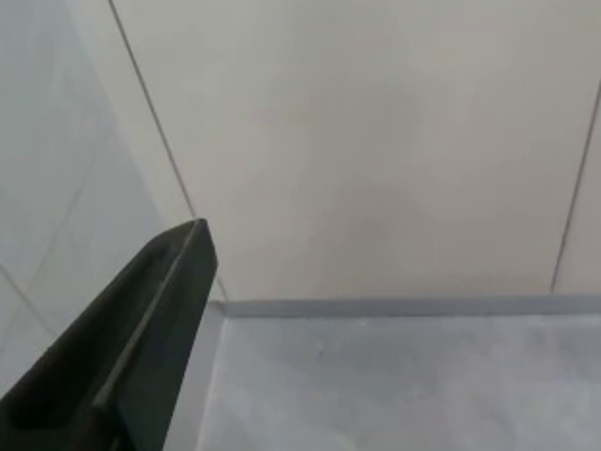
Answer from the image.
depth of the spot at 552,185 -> 0.579 m.
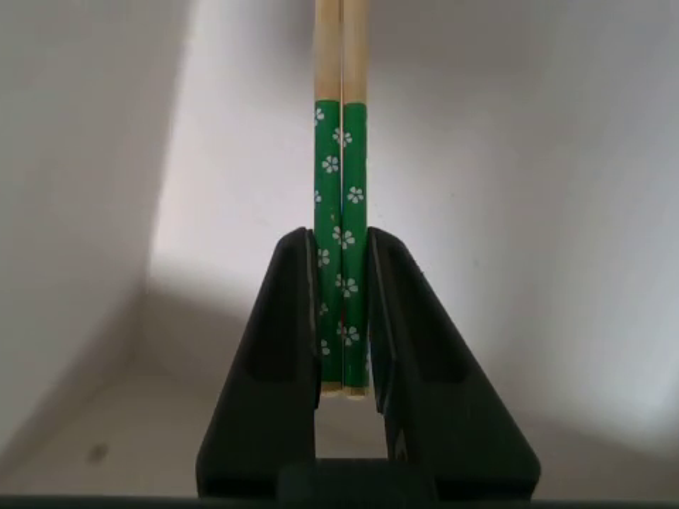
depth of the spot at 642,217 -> 0.245 m.
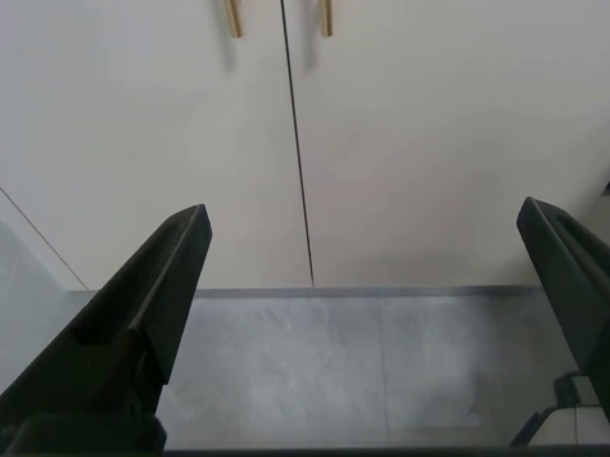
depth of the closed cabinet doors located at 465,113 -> 0.433 m.
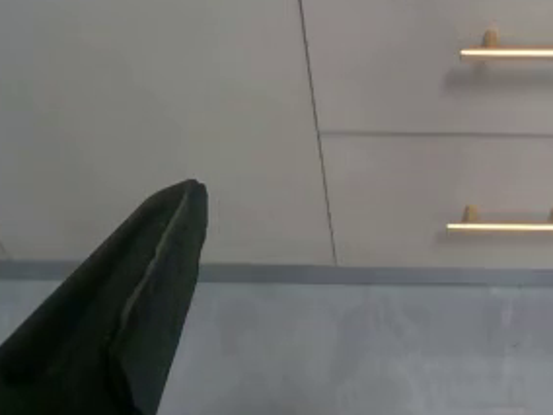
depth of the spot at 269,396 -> 0.747 m.
